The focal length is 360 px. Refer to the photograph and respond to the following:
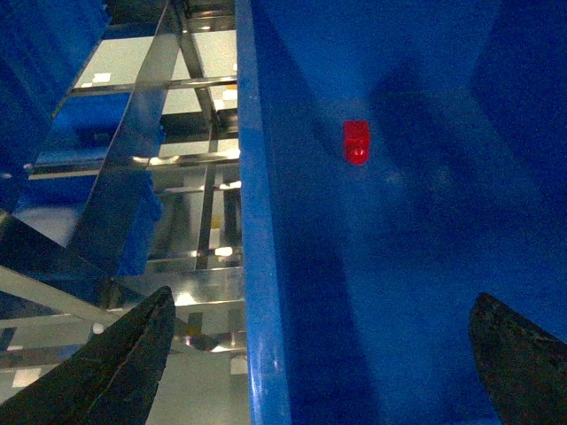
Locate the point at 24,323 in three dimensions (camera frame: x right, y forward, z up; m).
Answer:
(-0.281, 0.374, -0.111)

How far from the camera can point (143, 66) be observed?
1.971ft

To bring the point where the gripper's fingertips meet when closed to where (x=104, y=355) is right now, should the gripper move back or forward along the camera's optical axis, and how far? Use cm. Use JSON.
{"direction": "back", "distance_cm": 3.1}

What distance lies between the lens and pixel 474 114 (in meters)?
0.516

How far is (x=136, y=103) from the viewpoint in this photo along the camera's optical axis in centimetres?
54.7

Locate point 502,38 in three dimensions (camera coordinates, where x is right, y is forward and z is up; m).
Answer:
(0.285, 0.468, 0.242)

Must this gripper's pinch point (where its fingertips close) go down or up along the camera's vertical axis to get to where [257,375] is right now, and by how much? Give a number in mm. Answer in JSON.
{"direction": "down", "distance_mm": 49}

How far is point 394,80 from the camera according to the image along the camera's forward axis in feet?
1.755

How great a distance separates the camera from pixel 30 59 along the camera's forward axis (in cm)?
51.6

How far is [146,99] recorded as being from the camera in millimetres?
590

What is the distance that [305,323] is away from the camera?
0.341 meters

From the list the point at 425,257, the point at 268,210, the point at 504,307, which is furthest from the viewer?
the point at 425,257

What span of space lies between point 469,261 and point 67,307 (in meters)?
0.407

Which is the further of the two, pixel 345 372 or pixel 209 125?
pixel 209 125

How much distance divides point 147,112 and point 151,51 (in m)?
0.139

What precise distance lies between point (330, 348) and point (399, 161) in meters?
0.264

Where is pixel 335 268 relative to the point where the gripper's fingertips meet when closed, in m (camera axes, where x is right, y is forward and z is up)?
(0.040, 0.275, -0.029)

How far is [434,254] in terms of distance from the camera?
383 mm

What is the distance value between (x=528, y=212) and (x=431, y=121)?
18.2cm

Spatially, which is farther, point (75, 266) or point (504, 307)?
point (75, 266)

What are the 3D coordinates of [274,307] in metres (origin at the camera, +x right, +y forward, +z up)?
(-0.008, 0.179, -0.045)

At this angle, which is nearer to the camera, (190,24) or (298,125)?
(298,125)

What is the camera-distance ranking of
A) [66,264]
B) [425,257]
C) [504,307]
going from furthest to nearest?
[425,257]
[66,264]
[504,307]

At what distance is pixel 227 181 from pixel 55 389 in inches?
43.50

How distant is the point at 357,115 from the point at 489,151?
0.611 ft

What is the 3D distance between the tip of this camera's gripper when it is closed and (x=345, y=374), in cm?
24.6

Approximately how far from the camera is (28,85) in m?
0.503
